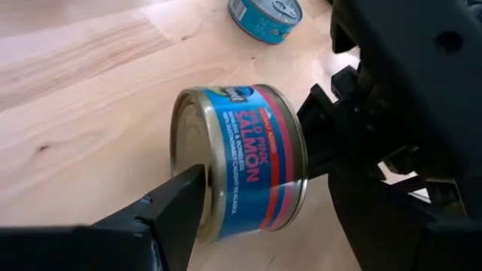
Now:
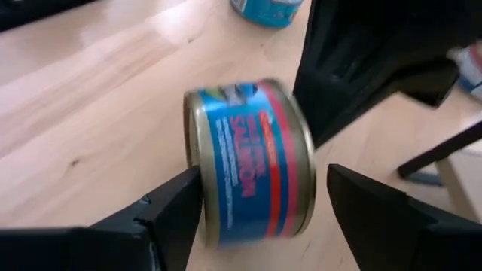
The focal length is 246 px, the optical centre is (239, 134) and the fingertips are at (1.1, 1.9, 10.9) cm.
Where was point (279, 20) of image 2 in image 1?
[273, 37]
